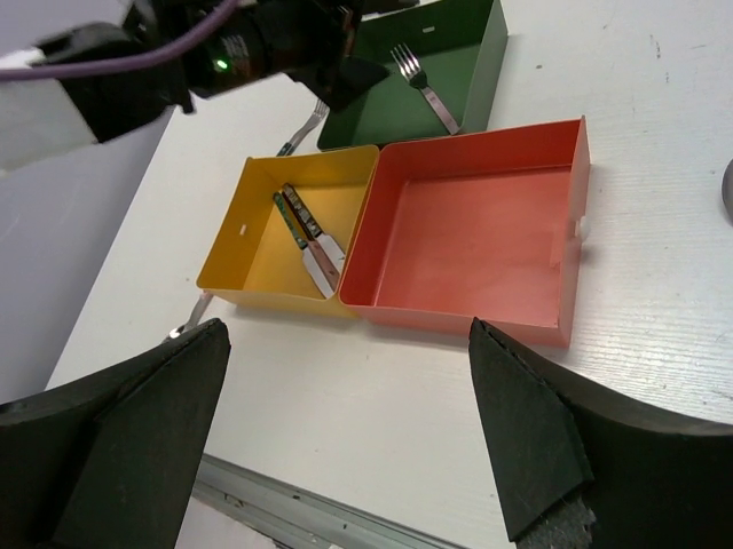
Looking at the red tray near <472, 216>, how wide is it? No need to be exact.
0.20 meters.

